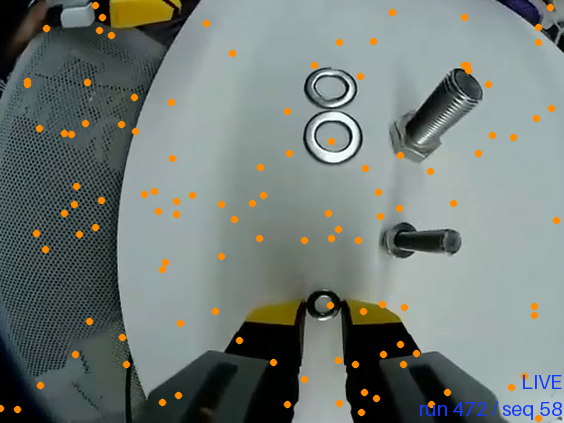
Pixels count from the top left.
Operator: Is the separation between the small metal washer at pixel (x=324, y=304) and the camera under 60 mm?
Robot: no
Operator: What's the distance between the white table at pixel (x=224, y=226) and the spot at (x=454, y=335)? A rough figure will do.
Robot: 176 mm
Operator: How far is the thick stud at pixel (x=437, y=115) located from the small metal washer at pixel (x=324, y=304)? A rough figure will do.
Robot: 119 mm
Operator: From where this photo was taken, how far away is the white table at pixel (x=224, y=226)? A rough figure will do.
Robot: 135 mm
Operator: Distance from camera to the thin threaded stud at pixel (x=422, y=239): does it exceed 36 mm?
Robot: yes
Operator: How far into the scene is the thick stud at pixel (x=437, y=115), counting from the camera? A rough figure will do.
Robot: 81 mm
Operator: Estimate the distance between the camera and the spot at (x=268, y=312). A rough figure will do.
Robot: 94 mm
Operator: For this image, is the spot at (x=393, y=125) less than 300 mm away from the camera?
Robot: yes
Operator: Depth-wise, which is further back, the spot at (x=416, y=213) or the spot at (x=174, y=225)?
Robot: the spot at (x=174, y=225)
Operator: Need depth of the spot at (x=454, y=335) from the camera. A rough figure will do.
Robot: 106 mm
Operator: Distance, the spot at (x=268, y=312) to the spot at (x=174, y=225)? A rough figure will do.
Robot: 88 mm
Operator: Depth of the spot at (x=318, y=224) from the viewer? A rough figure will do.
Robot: 128 mm
